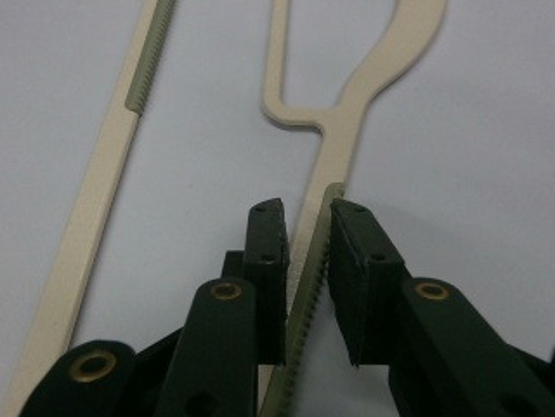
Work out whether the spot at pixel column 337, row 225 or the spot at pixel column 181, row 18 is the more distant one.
The farther one is the spot at pixel column 181, row 18.
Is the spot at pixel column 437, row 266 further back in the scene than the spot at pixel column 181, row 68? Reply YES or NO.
NO.
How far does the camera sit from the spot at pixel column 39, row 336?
Roughly 8.6 cm.
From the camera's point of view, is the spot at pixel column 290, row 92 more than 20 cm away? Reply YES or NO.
NO.
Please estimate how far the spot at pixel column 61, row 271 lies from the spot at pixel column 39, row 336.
Looks like 1.5 cm.
